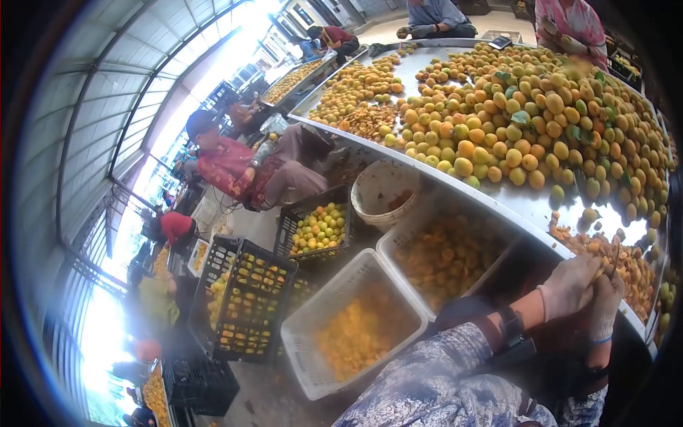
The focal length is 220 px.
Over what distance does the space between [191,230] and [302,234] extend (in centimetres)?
190.3

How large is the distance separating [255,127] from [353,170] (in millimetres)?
1770

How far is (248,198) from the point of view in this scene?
1.153m

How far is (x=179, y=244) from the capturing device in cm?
216.2

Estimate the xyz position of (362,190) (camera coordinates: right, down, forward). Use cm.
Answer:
(4.6, -12.7, 91.4)

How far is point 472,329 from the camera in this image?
10.34 inches

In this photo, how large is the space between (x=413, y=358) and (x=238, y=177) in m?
1.174

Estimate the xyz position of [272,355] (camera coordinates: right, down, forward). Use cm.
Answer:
(-33.1, 56.3, 75.2)

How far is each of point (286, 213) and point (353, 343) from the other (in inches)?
30.35

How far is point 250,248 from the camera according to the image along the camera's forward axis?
72.2 cm

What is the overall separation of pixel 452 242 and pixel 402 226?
20.0cm

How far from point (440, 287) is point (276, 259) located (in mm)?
622

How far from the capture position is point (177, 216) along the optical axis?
77.97 inches

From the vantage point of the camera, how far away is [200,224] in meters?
2.654

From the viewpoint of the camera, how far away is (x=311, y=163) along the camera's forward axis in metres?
1.780

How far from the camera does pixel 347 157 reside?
1.528 meters

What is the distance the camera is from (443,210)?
31.92 inches

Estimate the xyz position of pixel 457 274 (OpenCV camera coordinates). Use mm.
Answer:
(356, 178, 657)
